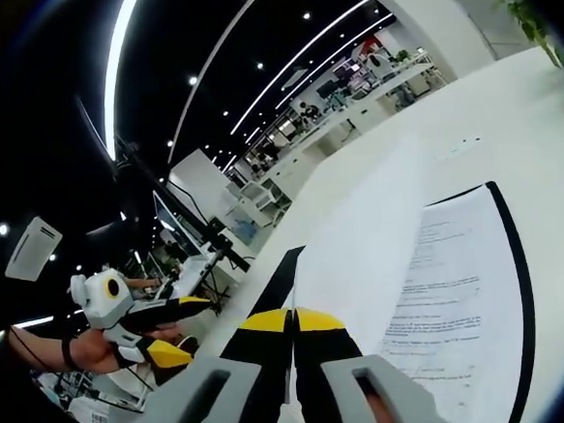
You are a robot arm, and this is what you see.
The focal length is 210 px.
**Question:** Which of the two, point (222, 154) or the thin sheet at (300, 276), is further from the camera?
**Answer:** point (222, 154)

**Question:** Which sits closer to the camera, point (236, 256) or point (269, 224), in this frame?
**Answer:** point (236, 256)

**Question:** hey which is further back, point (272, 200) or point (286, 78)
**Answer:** point (286, 78)

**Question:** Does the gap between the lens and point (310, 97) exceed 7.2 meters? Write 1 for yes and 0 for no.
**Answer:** 0

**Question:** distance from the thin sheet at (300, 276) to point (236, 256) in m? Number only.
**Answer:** 0.38

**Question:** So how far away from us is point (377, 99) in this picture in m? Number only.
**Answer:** 1.79

